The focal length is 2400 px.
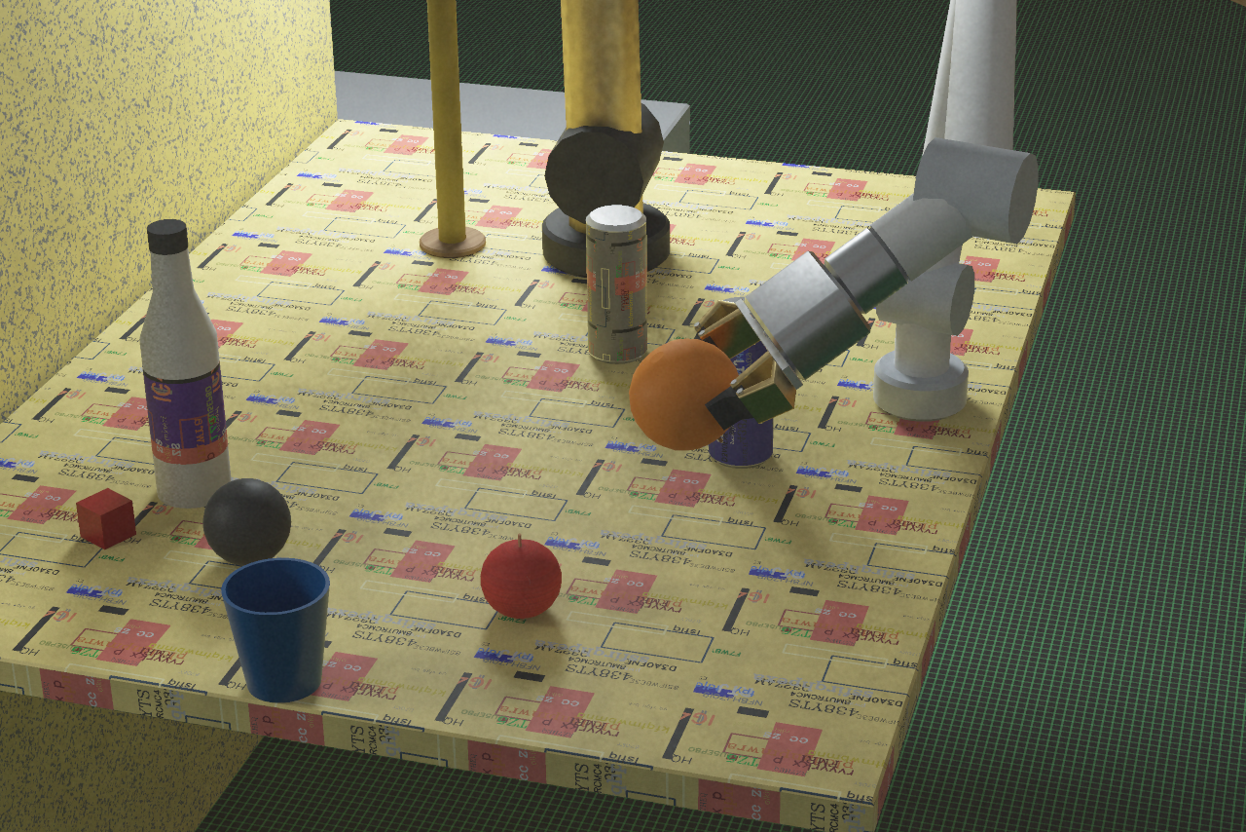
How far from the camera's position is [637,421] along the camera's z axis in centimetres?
160.3

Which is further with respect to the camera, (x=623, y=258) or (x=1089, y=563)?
(x=1089, y=563)

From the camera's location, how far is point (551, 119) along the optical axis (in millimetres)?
3665

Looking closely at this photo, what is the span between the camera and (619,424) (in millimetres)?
2035

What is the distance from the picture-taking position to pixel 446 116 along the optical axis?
2293 millimetres

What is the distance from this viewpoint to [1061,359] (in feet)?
11.600

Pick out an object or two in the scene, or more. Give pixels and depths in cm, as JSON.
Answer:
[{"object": "can", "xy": [616, 283], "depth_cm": 209.4}, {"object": "ball", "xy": [246, 521], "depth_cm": 179.6}]

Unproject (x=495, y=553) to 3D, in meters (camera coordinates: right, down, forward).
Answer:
(-0.093, 0.101, 1.750)

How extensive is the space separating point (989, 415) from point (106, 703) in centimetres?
78.3

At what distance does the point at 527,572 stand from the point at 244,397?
45.5 cm

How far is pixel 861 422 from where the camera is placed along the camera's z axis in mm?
2033

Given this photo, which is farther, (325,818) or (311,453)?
(325,818)

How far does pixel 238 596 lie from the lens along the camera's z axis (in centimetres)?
167.9

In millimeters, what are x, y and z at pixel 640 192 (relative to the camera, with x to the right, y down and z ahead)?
(16, -210, 2254)

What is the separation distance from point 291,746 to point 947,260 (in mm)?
1075

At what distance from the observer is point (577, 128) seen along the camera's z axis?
7.402 ft

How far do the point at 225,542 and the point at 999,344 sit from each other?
751 millimetres

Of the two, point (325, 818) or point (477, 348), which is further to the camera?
point (325, 818)
